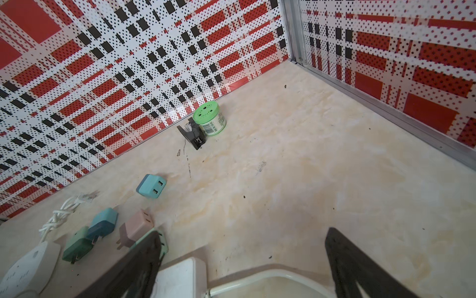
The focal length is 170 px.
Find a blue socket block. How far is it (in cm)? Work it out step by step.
Position in the image: (151, 186)
Endpoints: (142, 180), (161, 191)
Apparent size = sqrt((161 - 142)^2 + (191 - 180)^2) = 22 px
Actual size: about 4.8 cm
Depth = focal length * actual size / apparent size = 170 * 4.8 / 22 = 37.1 cm
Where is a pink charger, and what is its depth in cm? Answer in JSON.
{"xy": [139, 224], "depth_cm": 28.3}
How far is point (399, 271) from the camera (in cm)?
15.2
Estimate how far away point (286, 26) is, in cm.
48.7
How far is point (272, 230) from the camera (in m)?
0.217
